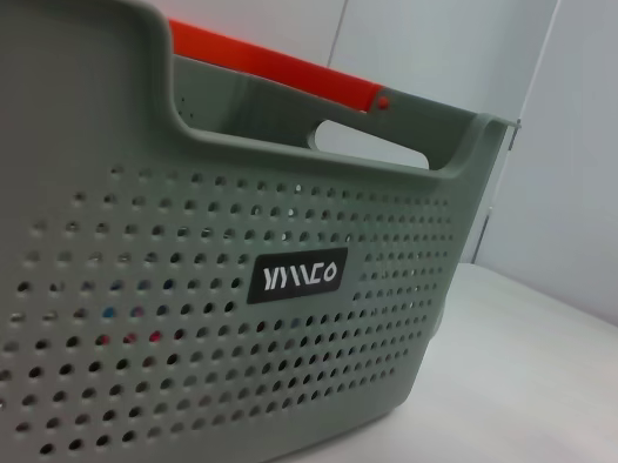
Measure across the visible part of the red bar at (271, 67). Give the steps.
Real size ≈ 2.2 cm
Opposite edges: (268, 79), (276, 52)
Size in pixels = √((276 − 268)² + (79 − 52)²) = 28 px
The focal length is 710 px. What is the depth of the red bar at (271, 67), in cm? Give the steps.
Depth = focal length × real size ÷ size in pixels = 710 × 2.2 ÷ 28 = 55.8 cm
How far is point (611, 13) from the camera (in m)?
0.880
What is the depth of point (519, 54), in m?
0.890
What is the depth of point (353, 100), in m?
0.533
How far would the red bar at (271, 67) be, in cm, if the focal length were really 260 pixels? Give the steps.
Depth = focal length × real size ÷ size in pixels = 260 × 2.2 ÷ 28 = 20.4 cm
